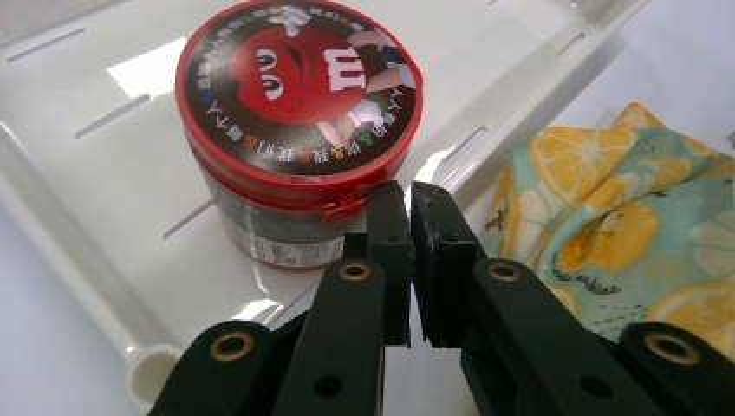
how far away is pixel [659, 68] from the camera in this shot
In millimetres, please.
about 244 millimetres
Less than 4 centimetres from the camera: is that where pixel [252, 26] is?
no
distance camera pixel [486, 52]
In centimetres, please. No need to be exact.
about 22 centimetres
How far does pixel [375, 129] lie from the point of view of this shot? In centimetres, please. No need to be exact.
about 10 centimetres
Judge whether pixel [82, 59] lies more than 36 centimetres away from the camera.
no
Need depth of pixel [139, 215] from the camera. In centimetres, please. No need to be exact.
about 15 centimetres
